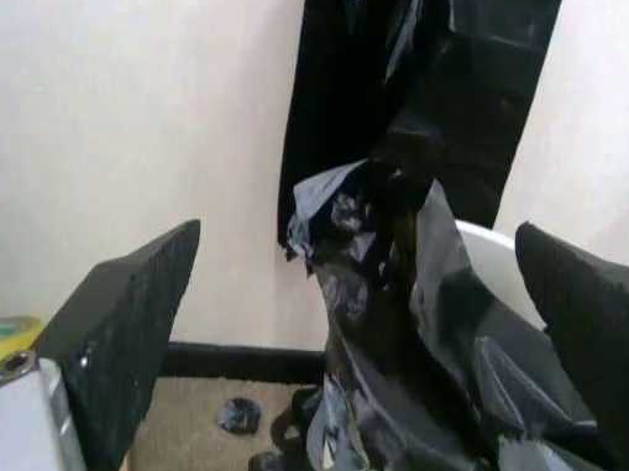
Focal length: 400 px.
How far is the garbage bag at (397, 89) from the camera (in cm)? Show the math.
Actual size ≈ 29.5 cm
Endpoints: (296, 75), (527, 107)
Apparent size = √((527 - 296)² + (107 - 75)²) = 233 px
Depth = focal length × actual size / apparent size = 400 × 29.5 / 233 = 50.6 cm
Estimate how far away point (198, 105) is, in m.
0.498
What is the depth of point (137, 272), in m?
0.089
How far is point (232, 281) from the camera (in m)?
0.595
